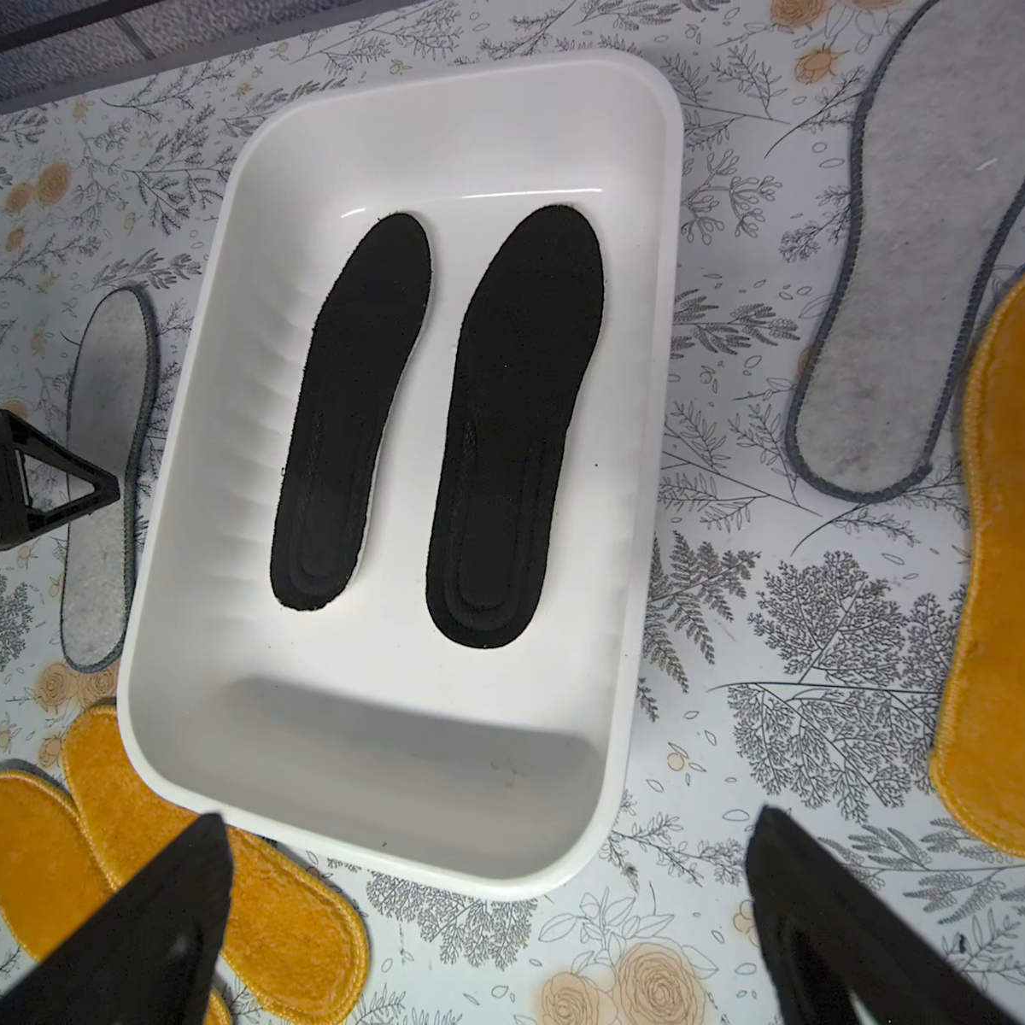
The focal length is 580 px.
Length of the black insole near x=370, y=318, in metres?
0.233 metres end to end.

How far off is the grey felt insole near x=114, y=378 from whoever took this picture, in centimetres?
It's about 41.8 centimetres away.

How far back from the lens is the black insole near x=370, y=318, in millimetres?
Estimated at 348 millimetres.

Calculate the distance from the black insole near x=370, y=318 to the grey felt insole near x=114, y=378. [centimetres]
My estimate is 21.3 centimetres.

